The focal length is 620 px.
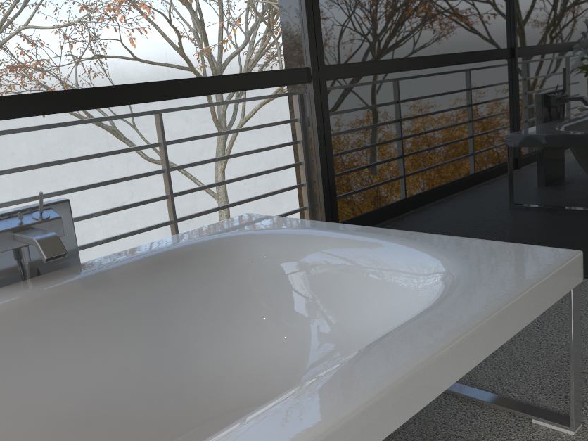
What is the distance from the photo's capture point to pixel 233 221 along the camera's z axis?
2.45m

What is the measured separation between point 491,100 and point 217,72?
603 inches

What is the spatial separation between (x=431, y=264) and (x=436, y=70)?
5.51 ft

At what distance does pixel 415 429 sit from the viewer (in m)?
1.83

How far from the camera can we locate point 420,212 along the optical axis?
3404 millimetres

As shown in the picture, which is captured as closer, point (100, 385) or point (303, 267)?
point (100, 385)

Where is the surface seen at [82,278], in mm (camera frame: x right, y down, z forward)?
(-652, 180, 1913)

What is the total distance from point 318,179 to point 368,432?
281cm

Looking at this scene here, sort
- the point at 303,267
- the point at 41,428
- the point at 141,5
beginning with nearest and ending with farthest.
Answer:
the point at 41,428
the point at 303,267
the point at 141,5

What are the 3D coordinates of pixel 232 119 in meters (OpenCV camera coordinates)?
(-1.85, -3.02, 18.57)

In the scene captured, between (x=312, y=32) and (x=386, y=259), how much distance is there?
6.86ft

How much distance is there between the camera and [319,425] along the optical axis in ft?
3.18

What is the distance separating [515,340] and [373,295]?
2.40ft

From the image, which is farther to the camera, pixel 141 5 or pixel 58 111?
pixel 141 5

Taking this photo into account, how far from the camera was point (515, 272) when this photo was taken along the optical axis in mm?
1555

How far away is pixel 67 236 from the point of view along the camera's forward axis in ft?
6.79

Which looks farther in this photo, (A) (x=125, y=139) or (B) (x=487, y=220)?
(A) (x=125, y=139)

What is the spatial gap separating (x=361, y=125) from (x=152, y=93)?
1.23 meters

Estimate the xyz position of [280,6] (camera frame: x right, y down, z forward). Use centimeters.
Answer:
(-17, -271, 782)

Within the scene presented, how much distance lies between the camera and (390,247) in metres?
1.93

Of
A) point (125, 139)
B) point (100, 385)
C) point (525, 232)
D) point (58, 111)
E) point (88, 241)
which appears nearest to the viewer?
point (100, 385)

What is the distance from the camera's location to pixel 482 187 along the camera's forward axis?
10.2 feet

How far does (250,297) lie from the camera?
2.16m
